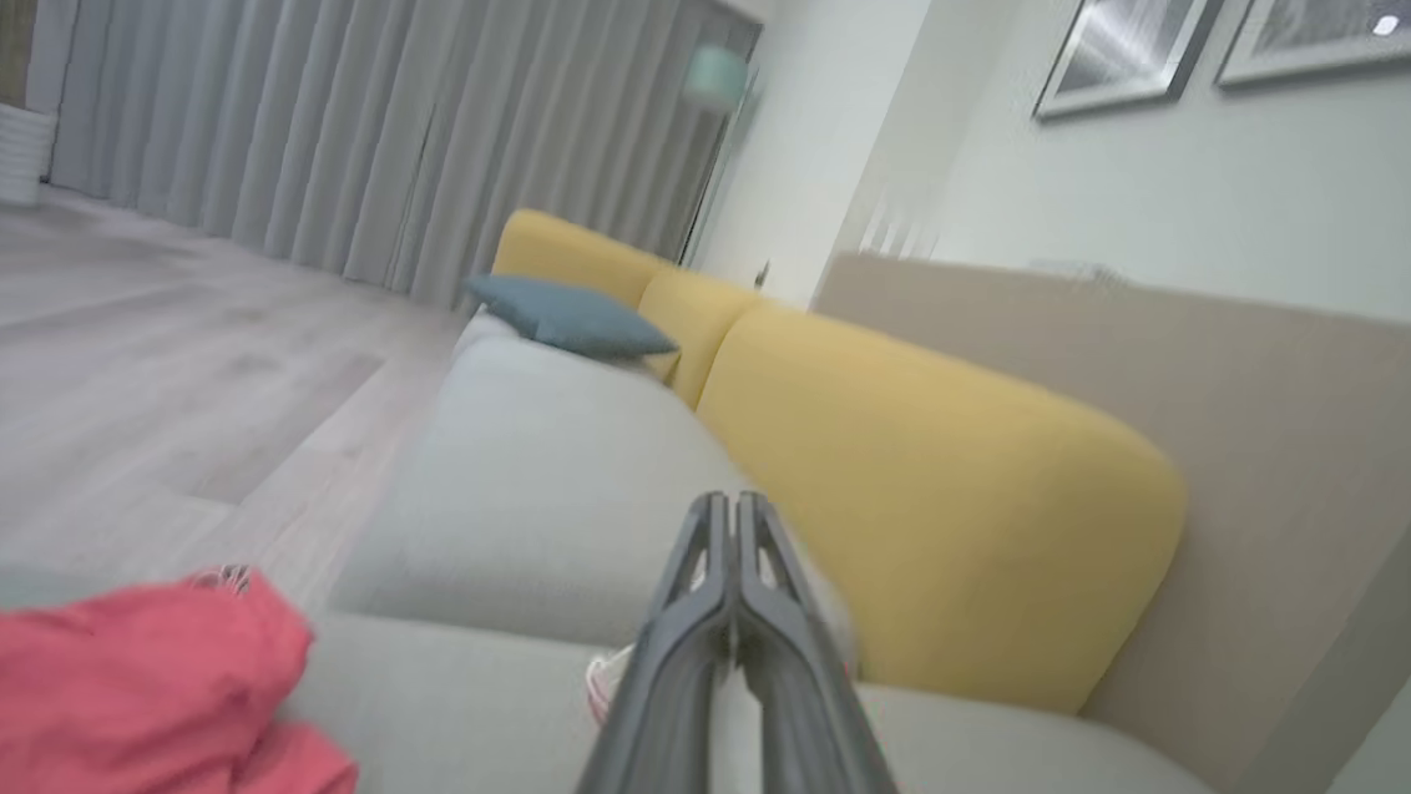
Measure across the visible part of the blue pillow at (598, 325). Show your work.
True size: about 59.5 cm
Edge pixels: (472, 291), (677, 347)
Apparent size = sqrt((677 - 472)^2 + (347 - 291)^2) = 213 px
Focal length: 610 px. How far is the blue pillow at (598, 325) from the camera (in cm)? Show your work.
Distance from the camera = focal length * true size / apparent size = 610 * 59.5 / 213 = 170.4 cm
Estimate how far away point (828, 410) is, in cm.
103.6
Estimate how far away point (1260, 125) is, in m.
1.048
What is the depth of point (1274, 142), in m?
1.022
